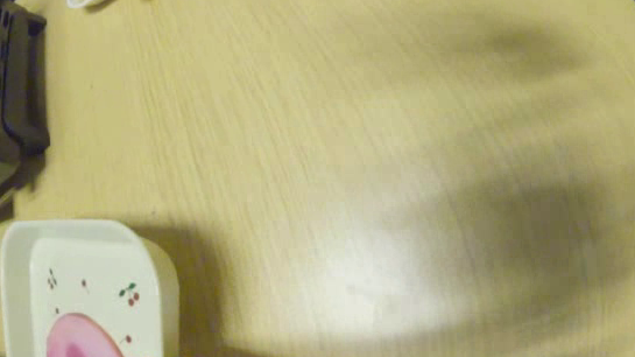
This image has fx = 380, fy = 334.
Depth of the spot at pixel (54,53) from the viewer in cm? 25.5 centimetres
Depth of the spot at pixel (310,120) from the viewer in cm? 16.7 centimetres
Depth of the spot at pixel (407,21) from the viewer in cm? 16.2 centimetres
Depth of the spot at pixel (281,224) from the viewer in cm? 16.1 centimetres
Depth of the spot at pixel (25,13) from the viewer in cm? 25.8 centimetres
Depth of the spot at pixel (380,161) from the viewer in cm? 15.4 centimetres
